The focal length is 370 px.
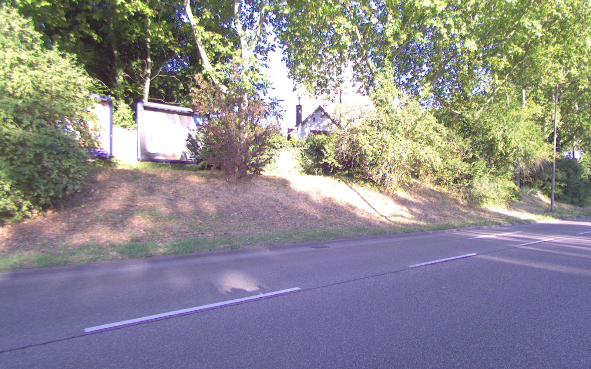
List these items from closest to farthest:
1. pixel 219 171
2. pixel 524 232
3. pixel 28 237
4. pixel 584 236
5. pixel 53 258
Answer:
pixel 53 258
pixel 28 237
pixel 584 236
pixel 524 232
pixel 219 171

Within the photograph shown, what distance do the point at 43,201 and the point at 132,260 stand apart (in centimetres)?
415

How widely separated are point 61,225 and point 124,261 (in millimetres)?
3569

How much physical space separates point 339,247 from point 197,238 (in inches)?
158

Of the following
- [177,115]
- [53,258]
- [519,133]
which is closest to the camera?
[53,258]

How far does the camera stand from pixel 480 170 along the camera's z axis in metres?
24.1

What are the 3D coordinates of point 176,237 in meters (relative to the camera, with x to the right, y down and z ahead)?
(-3.37, 1.44, 10.57)

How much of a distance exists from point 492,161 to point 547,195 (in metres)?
15.4

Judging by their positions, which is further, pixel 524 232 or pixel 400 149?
pixel 400 149

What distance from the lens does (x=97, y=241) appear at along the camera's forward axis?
31.3 ft

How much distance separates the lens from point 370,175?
2153 centimetres

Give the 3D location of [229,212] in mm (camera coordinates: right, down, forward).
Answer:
(-2377, 983, 13377)

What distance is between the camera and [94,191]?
40.4 feet

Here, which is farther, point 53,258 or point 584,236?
point 584,236

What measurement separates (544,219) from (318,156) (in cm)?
1508

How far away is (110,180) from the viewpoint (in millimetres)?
13354

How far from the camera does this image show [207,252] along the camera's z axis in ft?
29.4

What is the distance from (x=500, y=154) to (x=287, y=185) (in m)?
16.9

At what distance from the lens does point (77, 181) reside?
10451mm

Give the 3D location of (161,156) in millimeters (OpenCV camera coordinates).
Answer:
(-6976, -1423, 19608)

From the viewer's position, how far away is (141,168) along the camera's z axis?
17689 millimetres

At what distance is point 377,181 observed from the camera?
21.4m
